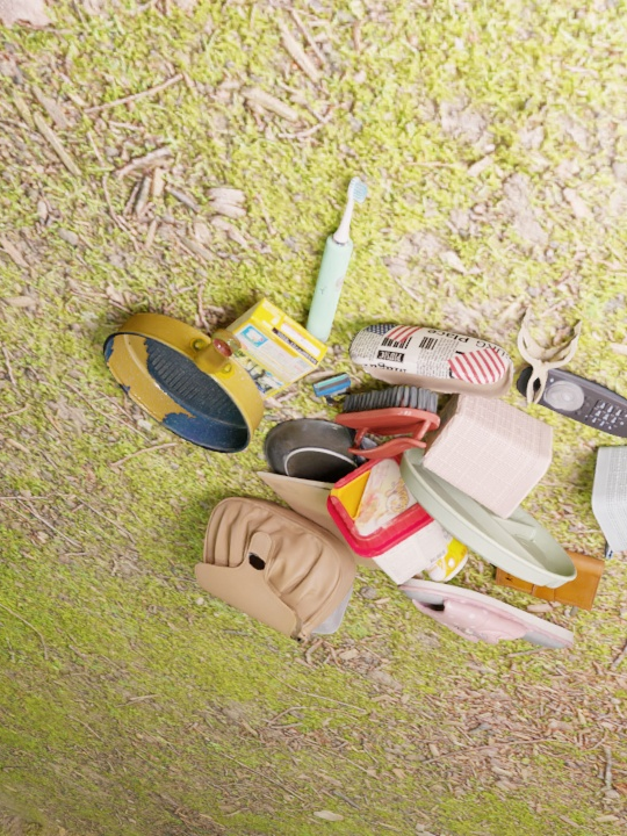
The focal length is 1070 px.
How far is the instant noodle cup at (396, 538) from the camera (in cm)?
124.4
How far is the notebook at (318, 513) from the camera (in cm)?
136.9
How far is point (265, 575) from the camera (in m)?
1.325
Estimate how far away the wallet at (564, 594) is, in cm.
135.5
